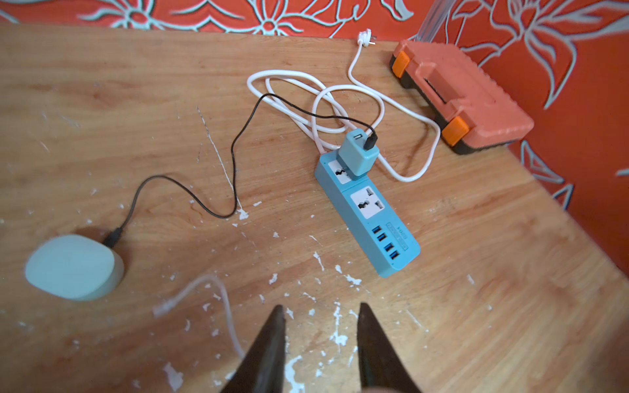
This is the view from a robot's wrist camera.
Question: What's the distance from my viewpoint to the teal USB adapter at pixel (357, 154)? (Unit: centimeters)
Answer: 24.9 cm

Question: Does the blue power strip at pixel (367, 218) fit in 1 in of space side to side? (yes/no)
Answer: no

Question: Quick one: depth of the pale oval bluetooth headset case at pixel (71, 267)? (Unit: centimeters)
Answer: 17.4 cm

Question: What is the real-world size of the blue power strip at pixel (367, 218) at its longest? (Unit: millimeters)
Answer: 156 mm

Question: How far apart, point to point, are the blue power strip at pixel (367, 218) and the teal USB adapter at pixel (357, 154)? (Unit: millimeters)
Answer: 70 mm

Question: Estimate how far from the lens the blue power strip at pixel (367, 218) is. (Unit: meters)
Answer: 0.258 m

